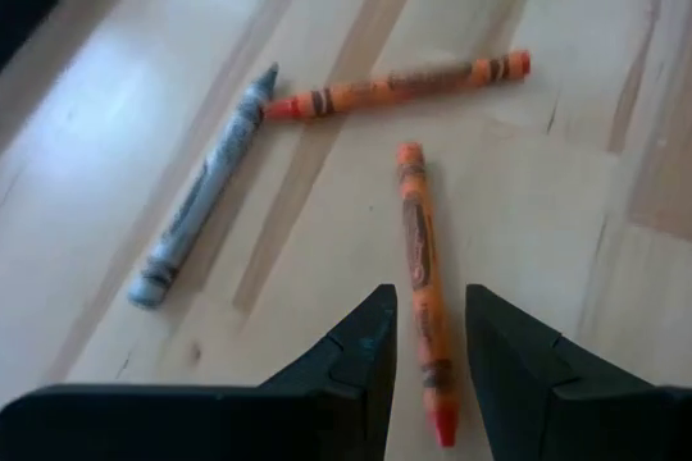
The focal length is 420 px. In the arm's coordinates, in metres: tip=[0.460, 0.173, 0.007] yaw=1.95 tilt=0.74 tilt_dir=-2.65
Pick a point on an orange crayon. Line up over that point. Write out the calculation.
Orange crayon: at (420, 261)
Where the gripper would land: (436, 311)
Error right in the image: about -0.004 m
Error up in the image: about 0.014 m
Image right, in the arm's axes = (cos(yaw), sin(yaw)) = (cos(1.95), sin(1.95)) = (-0.370, 0.929)
Image up, in the arm's axes = (-sin(yaw), cos(yaw)) = (-0.929, -0.370)
Move = error right * image right + error up * image up = -0.004 * (-0.370, 0.929) + 0.014 * (-0.929, -0.370) = (-0.012, -0.009) m
Goal = tip + move = (0.460, 0.173) + (-0.012, -0.009) = (0.448, 0.164) m
Distance to move = sqrt((-0.012)^2 + (-0.009)^2) = 0.015 m
Lined up before moving (within 0.02 m)? 0.015 < 0.02, so yes
